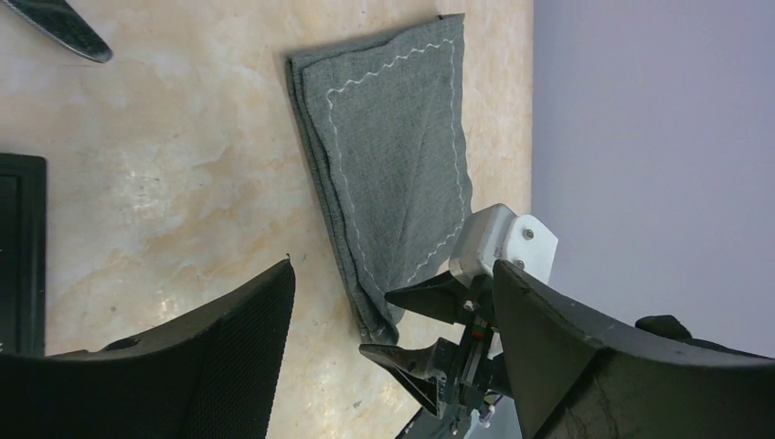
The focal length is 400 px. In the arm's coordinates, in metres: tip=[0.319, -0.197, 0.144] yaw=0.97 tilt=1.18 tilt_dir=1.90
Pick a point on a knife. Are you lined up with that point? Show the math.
Knife: pixel (71, 27)
Going straight down, the gripper lands at: (205, 248)
Offset right in the picture ≈ -0.064 m
Offset up in the picture ≈ 0.094 m
Picture right, in the arm's axes = (cos(yaw), sin(yaw)) = (cos(0.97), sin(0.97)) = (0.565, 0.825)
Picture up, in the arm's axes = (-sin(yaw), cos(yaw)) = (-0.825, 0.565)
Move = offset right × picture right + offset up × picture up = -0.064 × (0.565, 0.825) + 0.094 × (-0.825, 0.565) = (-0.114, 0.000) m
Target = tip + move = (0.319, -0.197) + (-0.114, 0.000) = (0.205, -0.197) m
Distance to move = √((-0.114)² + 0.000²) = 0.114 m
Lined up (within 0.02 m)? 0.114 ≥ 0.02, so no
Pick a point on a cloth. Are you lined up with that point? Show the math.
Cloth: pixel (375, 87)
Going straight down, the gripper lands at: (205, 248)
Offset right in the picture ≈ 0.138 m
Offset up in the picture ≈ 0.120 m
Picture right, in the arm's axes = (cos(yaw), sin(yaw)) = (cos(0.97), sin(0.97)) = (0.565, 0.825)
Picture up, in the arm's axes = (-sin(yaw), cos(yaw)) = (-0.825, 0.565)
Move = offset right × picture right + offset up × picture up = 0.138 × (0.565, 0.825) + 0.120 × (-0.825, 0.565) = (-0.021, 0.182) m
Target = tip + move = (0.319, -0.197) + (-0.021, 0.182) = (0.298, -0.015) m
Distance to move = √((-0.021)² + 0.182²) = 0.183 m
Lined up (within 0.02 m)? 0.183 ≥ 0.02, so no
